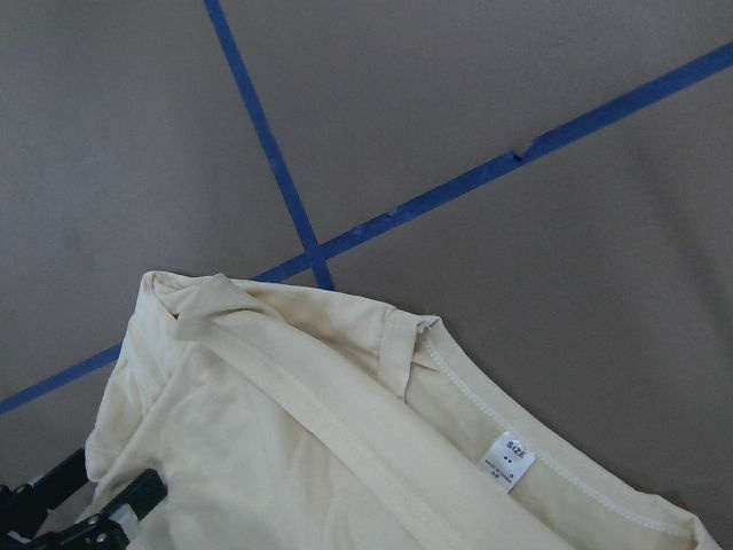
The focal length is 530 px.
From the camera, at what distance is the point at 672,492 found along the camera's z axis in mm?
249

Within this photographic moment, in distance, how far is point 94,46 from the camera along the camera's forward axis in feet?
1.236

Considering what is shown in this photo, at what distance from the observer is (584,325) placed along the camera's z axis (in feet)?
0.858

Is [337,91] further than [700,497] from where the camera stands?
Yes

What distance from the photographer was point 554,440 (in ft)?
0.864

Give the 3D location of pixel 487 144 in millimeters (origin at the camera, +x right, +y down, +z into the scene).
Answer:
(62, -67, 277)

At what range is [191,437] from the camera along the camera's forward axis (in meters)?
0.340

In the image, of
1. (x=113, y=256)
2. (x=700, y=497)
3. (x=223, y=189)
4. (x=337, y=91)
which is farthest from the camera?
(x=113, y=256)

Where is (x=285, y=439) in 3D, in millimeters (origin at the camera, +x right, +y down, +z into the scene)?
(-49, 100, 318)

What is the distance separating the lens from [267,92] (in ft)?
1.065

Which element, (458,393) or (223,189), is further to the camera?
(223,189)

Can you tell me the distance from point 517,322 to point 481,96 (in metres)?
0.119

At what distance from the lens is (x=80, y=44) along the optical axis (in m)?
0.381

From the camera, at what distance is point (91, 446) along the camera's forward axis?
354mm

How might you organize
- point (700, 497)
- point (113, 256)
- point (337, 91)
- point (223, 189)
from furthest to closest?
point (113, 256), point (223, 189), point (337, 91), point (700, 497)

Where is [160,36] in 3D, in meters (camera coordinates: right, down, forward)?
(-0.139, -0.159, 0.354)

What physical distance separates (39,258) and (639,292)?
40.9 cm

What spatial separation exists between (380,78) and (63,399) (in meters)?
0.328

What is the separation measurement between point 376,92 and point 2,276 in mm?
335

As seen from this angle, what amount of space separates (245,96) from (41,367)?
0.262m

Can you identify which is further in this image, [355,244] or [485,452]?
[355,244]

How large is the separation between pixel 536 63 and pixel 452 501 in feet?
0.754

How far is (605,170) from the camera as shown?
0.257 m
